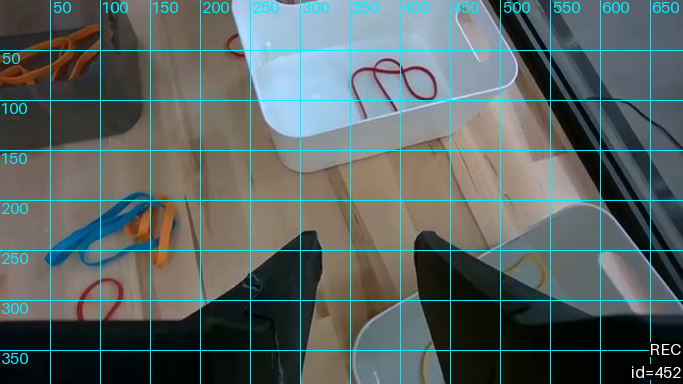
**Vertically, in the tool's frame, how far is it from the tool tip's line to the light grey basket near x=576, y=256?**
8.1cm down

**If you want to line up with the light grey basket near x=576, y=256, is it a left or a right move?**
Right

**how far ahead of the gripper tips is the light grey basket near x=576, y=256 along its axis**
Approx. 12.9cm

